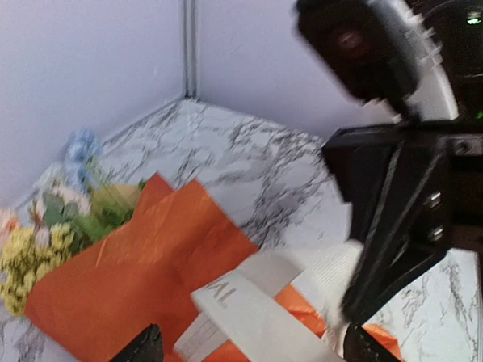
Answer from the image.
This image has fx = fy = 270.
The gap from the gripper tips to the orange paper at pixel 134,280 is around 0.187 metres.
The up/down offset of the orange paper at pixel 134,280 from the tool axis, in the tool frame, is 0.085 metres down.
